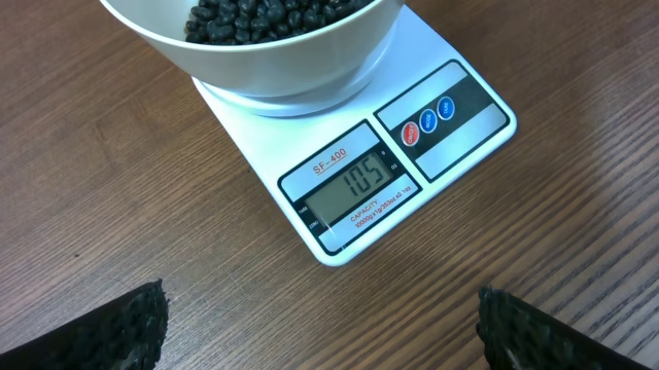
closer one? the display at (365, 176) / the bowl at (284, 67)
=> The bowl is closer to the camera.
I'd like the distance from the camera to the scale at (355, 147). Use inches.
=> I'd estimate 8.0 in.
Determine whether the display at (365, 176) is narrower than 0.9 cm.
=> no
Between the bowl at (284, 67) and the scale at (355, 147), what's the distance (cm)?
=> Roughly 7.3 cm in a straight line.
